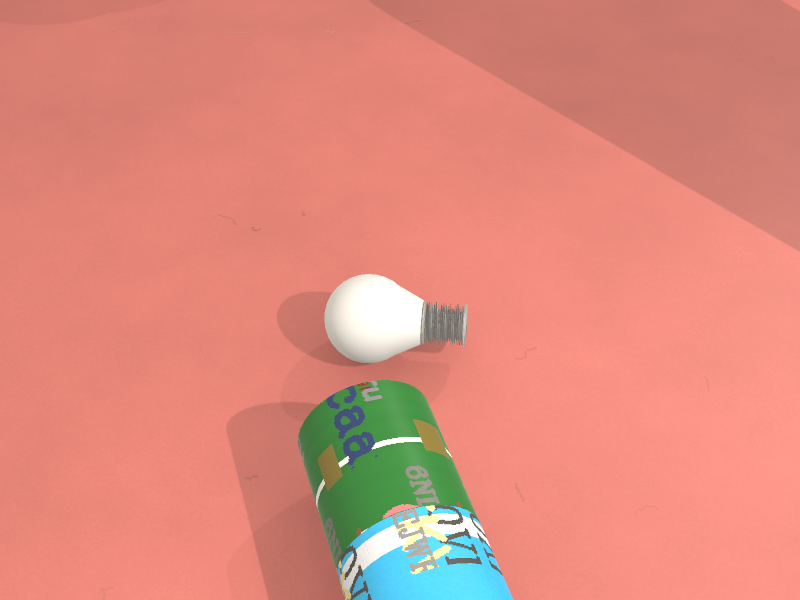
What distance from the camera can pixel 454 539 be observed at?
0.22 m

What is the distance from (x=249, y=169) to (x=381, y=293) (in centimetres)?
9.9

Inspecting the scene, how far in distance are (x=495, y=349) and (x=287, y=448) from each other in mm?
65

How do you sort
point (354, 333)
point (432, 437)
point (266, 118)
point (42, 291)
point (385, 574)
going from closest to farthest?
1. point (385, 574)
2. point (432, 437)
3. point (354, 333)
4. point (42, 291)
5. point (266, 118)

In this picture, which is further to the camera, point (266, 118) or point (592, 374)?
point (266, 118)

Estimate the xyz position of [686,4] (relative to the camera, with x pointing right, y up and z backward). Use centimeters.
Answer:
(11.6, 11.9, -43.5)

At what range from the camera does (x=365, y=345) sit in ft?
0.93

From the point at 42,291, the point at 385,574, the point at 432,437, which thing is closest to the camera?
the point at 385,574

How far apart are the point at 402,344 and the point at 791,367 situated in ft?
0.35

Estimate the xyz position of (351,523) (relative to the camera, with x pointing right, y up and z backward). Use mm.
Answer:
(-10, -47, -227)

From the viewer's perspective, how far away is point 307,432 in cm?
24.9

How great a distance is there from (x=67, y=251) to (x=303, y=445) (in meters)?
0.12

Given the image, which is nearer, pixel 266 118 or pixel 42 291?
pixel 42 291

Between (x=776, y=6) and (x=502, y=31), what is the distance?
112mm

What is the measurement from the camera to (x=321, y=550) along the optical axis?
10.01 inches

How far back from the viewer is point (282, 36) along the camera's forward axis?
16.56 inches

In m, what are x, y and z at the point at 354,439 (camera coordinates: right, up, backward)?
(-0.010, -0.031, -0.238)

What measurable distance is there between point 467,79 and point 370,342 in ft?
0.50

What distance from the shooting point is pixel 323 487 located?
0.781 ft

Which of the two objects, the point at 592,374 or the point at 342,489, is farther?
the point at 592,374

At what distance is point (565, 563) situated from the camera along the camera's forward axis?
0.824 feet

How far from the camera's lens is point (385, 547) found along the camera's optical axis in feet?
0.72

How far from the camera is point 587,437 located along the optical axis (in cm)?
27.8
